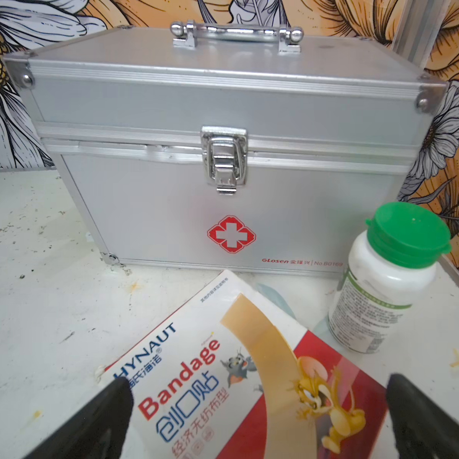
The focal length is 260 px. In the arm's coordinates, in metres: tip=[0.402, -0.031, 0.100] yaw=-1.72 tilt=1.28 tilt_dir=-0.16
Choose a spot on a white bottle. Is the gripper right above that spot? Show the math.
White bottle: pixel (382, 287)
Where the gripper would land: (257, 426)
Offset right in the image ≈ 0.073 m
Offset up in the image ≈ 0.058 m
Image right, in the arm's axes = (cos(yaw), sin(yaw)) = (cos(-1.72), sin(-1.72)) = (-0.149, -0.989)
Image up, in the arm's axes = (-sin(yaw), cos(yaw)) = (0.989, -0.149)
Move = offset right × image right + offset up × image up = 0.073 × (-0.149, -0.989) + 0.058 × (0.989, -0.149) = (0.046, -0.081) m
New position = tip + move = (0.402, -0.031) + (0.046, -0.081) = (0.448, -0.112) m
Distance to move = √(0.046² + (-0.081)²) = 0.093 m
Lined up (within 0.02 m)? 0.093 ≥ 0.02, so no
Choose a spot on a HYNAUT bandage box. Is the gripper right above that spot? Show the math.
HYNAUT bandage box: pixel (235, 377)
Where the gripper would land: (257, 426)
Offset right in the image ≈ -0.012 m
Offset up in the image ≈ 0.021 m
Image right, in the arm's axes = (cos(yaw), sin(yaw)) = (cos(-1.72), sin(-1.72)) = (-0.149, -0.989)
Image up, in the arm's axes = (-sin(yaw), cos(yaw)) = (0.989, -0.149)
Move = offset right × image right + offset up × image up = -0.012 × (-0.149, -0.989) + 0.021 × (0.989, -0.149) = (0.023, 0.009) m
New position = tip + move = (0.402, -0.031) + (0.023, 0.009) = (0.425, -0.022) m
Distance to move = √(0.023² + 0.009²) = 0.025 m
Lined up (within 0.02 m)? 0.025 ≥ 0.02, so no
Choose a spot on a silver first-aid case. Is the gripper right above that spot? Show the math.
Silver first-aid case: pixel (228, 159)
Where the gripper would land: (257, 426)
Offset right in the image ≈ -0.021 m
Offset up in the image ≈ 0.121 m
Image right, in the arm's axes = (cos(yaw), sin(yaw)) = (cos(-1.72), sin(-1.72)) = (-0.149, -0.989)
Image up, in the arm's axes = (-sin(yaw), cos(yaw)) = (0.989, -0.149)
Move = offset right × image right + offset up × image up = -0.021 × (-0.149, -0.989) + 0.121 × (0.989, -0.149) = (0.123, 0.003) m
New position = tip + move = (0.402, -0.031) + (0.123, 0.003) = (0.525, -0.028) m
Distance to move = √(0.123² + 0.003²) = 0.123 m
Lined up (within 0.02 m)? 0.123 ≥ 0.02, so no
